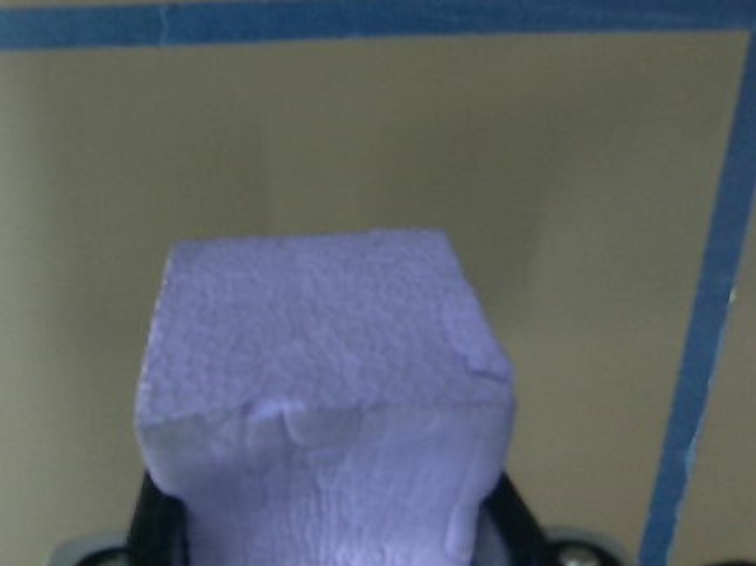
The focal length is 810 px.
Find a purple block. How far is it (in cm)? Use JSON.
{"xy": [326, 413], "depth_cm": 12.6}
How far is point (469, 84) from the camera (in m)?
0.210
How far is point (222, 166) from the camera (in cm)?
21.9
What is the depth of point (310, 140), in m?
0.216
